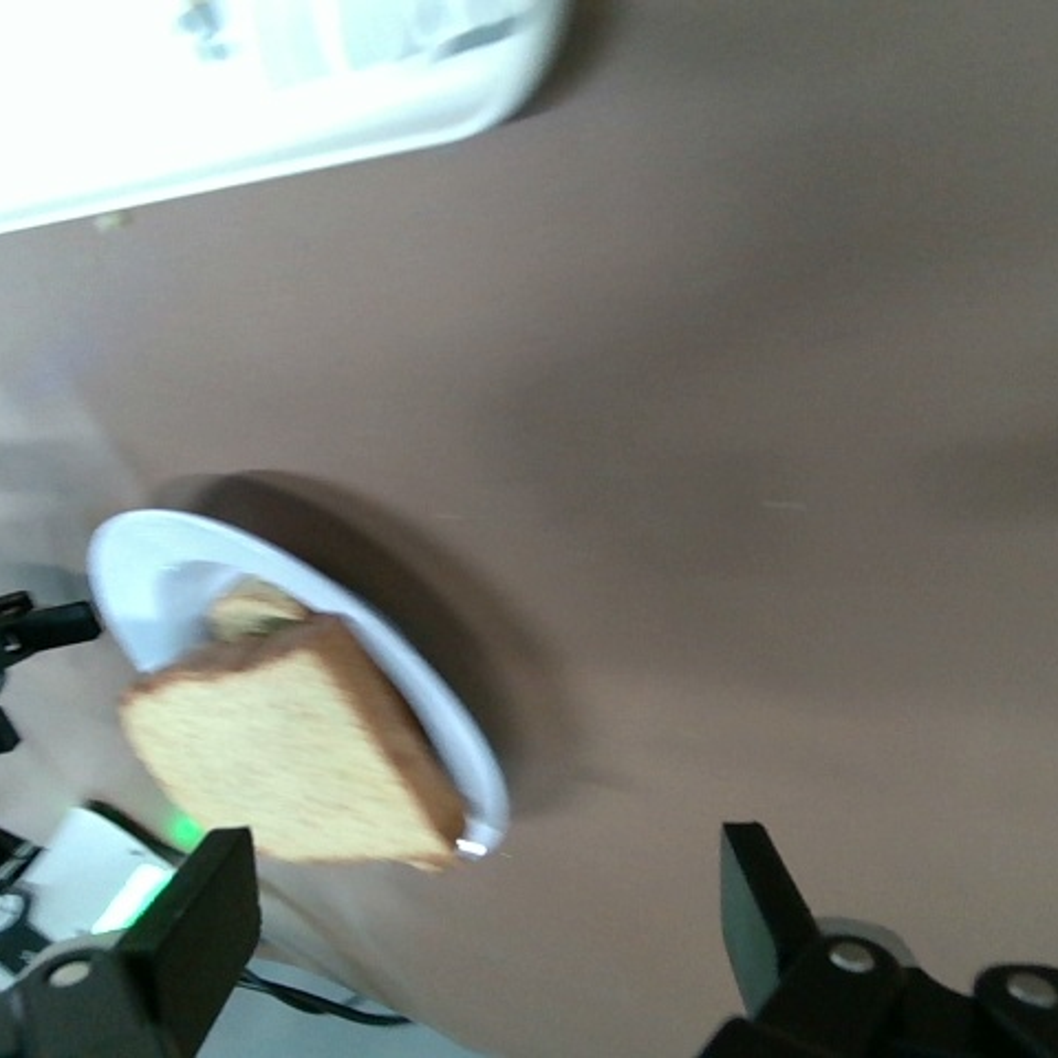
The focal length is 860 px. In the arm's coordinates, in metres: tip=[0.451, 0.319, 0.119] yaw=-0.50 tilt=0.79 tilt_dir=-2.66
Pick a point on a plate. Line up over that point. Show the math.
Plate: pixel (157, 563)
Going straight down, the gripper lands at: (711, 489)
Gap right in the picture ≈ -0.231 m
Gap up in the picture ≈ -0.108 m
Picture right, in the arm's axes = (cos(yaw), sin(yaw)) = (cos(-0.50), sin(-0.50)) = (0.878, -0.479)
Picture up, in the arm's axes = (-sin(yaw), cos(yaw)) = (0.479, 0.878)
Move = gap right · picture right + gap up · picture up = -0.231 · (0.878, -0.479) + (-0.108) · (0.479, 0.878) = (-0.255, 0.016) m
New position = tip + move = (0.451, 0.319) + (-0.255, 0.016) = (0.196, 0.335) m
Length of the move = √((-0.255)² + 0.016²) = 0.256 m
Lined up before moving (within 0.02 m)? 0.256 ≥ 0.02, so no
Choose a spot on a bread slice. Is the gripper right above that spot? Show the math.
Bread slice: pixel (281, 732)
Going straight down, the gripper lands at: (711, 489)
Gap right in the picture ≈ -0.143 m
Gap up in the picture ≈ -0.139 m
Picture right, in the arm's axes = (cos(yaw), sin(yaw)) = (cos(-0.50), sin(-0.50)) = (0.878, -0.479)
Picture up, in the arm's axes = (-sin(yaw), cos(yaw)) = (0.479, 0.878)
Move = gap right · picture right + gap up · picture up = -0.143 · (0.878, -0.479) + (-0.139) · (0.479, 0.878) = (-0.192, -0.054) m
New position = tip + move = (0.451, 0.319) + (-0.192, -0.054) = (0.259, 0.265) m
Length of the move = √((-0.192)² + (-0.054)²) = 0.199 m
Lined up (within 0.02 m)? 0.199 ≥ 0.02, so no
